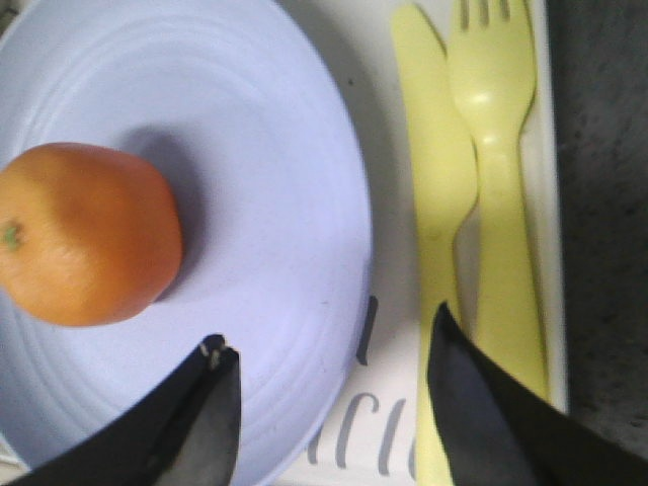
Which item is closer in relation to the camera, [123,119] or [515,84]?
[515,84]

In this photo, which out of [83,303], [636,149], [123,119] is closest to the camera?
[636,149]

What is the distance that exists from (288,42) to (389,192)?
0.208 feet

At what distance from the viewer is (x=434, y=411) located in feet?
0.361

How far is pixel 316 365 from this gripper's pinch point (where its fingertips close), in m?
0.067

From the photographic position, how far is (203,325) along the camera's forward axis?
216mm

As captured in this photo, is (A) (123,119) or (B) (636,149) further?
(A) (123,119)

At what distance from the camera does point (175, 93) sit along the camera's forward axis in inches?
8.79

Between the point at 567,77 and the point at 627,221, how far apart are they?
0.048 metres

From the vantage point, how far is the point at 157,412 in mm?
80

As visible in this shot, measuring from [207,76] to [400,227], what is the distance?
108 mm

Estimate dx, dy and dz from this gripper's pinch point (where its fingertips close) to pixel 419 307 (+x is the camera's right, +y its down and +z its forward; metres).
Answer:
(0.032, -0.005, 0.059)

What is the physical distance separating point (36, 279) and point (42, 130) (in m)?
0.113

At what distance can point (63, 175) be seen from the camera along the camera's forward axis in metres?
0.169

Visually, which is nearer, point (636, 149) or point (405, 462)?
point (636, 149)

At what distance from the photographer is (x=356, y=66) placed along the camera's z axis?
0.185 meters

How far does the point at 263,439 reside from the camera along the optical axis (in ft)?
0.615

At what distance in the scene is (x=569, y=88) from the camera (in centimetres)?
15.7

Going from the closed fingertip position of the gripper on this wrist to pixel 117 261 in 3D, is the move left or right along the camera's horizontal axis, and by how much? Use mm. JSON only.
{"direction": "left", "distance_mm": 71}

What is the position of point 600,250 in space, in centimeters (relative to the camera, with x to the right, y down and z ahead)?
(8.6, 0.6, 15.4)

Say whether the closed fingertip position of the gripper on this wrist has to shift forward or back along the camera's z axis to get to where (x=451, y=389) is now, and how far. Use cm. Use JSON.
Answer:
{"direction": "back", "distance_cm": 1.9}

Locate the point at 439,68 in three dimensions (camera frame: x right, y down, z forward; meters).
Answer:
(0.040, -0.055, 0.169)

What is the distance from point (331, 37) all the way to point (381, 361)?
122 mm

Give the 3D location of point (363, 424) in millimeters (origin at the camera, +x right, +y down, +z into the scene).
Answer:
(16, 72, 186)

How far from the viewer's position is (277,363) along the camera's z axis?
7.80 inches

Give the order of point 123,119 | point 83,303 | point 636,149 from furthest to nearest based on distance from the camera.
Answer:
point 123,119, point 83,303, point 636,149
